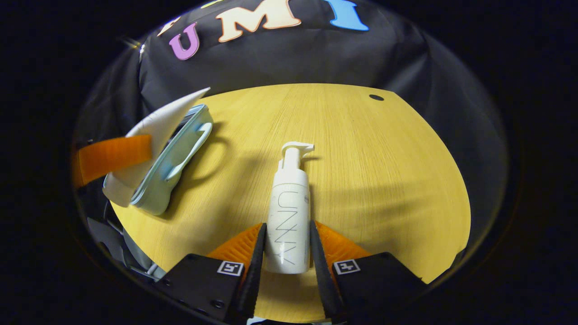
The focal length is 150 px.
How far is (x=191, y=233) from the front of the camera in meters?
0.175

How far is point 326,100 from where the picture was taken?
416 millimetres

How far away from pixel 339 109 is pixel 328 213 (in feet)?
1.066

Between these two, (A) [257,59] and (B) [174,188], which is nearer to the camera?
(B) [174,188]

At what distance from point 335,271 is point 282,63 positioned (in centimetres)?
75.0

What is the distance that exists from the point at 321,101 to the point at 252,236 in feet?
1.484

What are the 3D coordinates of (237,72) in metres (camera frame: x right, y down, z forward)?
(-0.257, -0.535, 0.546)

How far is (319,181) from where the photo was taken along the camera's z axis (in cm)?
21.8

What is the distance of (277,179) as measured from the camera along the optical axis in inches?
6.81

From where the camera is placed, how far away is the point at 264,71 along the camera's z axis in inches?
21.44

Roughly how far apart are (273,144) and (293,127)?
0.248 feet

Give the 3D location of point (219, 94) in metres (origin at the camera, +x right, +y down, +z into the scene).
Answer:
(-0.395, -0.467, 0.659)

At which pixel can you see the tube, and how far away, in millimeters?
[290,216], 136 millimeters

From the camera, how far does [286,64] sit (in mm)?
504

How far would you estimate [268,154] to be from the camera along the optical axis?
27.8cm

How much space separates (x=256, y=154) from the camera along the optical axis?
282 millimetres

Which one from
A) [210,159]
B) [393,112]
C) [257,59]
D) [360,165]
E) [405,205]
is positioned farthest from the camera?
[257,59]

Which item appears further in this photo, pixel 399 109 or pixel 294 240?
pixel 399 109
